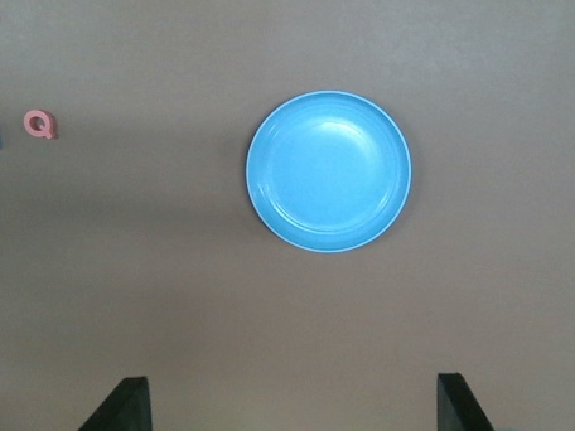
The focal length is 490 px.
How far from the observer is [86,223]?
25.60 inches

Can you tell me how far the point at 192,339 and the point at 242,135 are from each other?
11.43 inches

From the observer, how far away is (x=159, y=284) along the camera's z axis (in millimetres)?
666

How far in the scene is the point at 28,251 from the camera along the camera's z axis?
668 mm

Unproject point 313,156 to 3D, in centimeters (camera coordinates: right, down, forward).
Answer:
(3.2, -7.2, 59.7)

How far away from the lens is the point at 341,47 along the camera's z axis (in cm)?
56.4

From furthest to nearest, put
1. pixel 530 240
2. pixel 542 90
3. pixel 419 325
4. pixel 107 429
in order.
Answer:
1. pixel 419 325
2. pixel 530 240
3. pixel 542 90
4. pixel 107 429

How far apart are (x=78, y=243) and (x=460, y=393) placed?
0.619 m

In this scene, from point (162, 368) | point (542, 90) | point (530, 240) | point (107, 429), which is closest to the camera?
point (107, 429)

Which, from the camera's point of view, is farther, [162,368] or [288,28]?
[162,368]

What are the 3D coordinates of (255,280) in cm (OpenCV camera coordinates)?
(-4.1, 8.5, 65.3)

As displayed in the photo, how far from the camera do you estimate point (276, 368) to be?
2.251 ft

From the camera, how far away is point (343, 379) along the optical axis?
26.89 inches

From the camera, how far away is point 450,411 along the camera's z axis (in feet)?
0.418

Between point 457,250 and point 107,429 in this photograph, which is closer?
point 107,429

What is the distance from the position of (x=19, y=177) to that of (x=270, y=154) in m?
0.322

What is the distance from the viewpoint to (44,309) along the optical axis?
0.689 metres

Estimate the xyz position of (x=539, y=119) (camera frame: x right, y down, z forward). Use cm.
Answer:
(30.6, -11.8, 56.7)

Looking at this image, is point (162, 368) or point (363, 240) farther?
point (162, 368)

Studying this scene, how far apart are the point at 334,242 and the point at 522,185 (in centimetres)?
24.7

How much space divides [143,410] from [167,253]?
0.518 metres

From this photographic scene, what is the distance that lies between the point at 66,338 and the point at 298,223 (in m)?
0.364

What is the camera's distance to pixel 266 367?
687 mm
